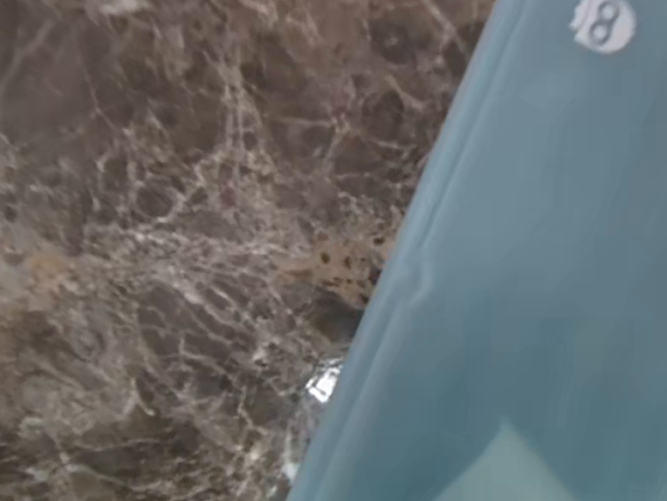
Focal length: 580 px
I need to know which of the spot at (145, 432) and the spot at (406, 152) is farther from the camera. the spot at (145, 432)
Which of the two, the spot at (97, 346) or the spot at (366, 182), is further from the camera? the spot at (97, 346)
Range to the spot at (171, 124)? around 142 millimetres
